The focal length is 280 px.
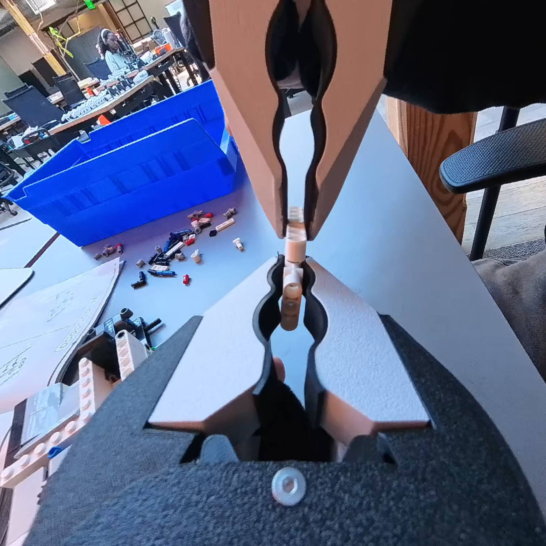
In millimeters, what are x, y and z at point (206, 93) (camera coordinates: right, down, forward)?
(-108, -295, 502)

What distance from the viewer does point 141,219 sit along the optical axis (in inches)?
17.35

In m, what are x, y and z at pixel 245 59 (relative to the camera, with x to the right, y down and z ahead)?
(-0.009, -0.074, 0.105)

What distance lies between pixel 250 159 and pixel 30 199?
0.426 meters

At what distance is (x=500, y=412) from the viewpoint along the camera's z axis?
0.129 metres

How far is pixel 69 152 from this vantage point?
0.529 meters

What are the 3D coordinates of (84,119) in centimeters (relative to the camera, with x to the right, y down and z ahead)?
(-166.2, -135.0, 275.7)

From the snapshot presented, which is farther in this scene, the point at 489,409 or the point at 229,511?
the point at 489,409

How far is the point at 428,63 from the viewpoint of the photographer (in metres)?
0.212

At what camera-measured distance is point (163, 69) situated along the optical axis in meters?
3.772

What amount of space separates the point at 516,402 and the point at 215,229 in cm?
32.0

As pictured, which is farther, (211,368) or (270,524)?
(211,368)

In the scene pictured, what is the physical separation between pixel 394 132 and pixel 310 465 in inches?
34.84

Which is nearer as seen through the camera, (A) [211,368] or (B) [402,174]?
(A) [211,368]

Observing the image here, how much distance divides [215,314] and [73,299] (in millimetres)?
341

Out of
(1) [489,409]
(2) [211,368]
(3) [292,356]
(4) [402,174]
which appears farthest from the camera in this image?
(4) [402,174]

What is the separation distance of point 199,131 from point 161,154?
59 millimetres

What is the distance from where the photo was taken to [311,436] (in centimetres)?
15.0

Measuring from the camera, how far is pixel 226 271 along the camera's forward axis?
0.293m

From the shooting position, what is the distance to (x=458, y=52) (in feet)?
0.677

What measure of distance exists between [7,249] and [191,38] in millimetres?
670

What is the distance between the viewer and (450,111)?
253 millimetres

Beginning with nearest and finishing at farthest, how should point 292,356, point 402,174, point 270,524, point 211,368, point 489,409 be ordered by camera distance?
point 270,524 < point 211,368 < point 489,409 < point 292,356 < point 402,174
